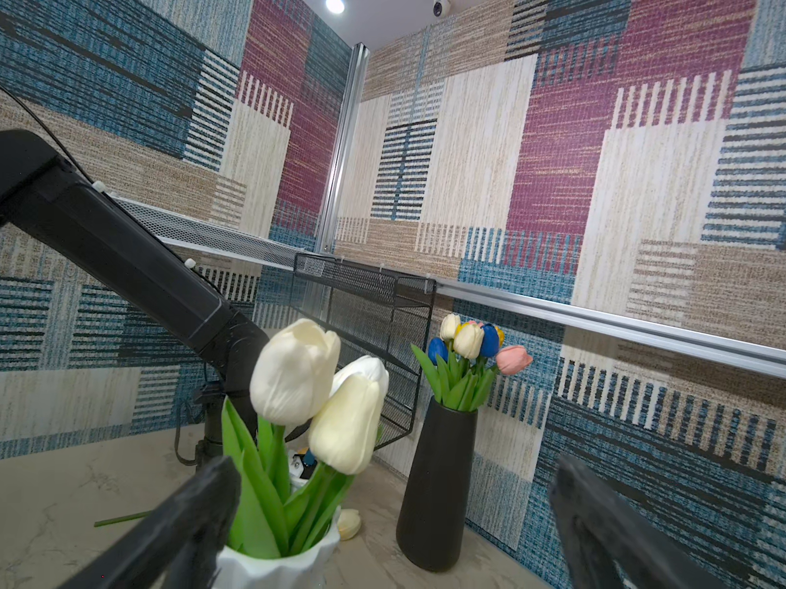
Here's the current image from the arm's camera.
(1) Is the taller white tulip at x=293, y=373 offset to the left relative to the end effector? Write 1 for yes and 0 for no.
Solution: 1
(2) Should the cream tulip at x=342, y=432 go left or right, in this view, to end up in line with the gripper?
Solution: right
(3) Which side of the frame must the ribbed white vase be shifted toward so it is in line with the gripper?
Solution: right
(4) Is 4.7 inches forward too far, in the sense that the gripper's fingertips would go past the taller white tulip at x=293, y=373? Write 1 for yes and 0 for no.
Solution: 1
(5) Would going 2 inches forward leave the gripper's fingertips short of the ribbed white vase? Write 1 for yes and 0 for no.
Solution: 0
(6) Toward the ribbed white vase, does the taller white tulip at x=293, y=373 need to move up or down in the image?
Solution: down
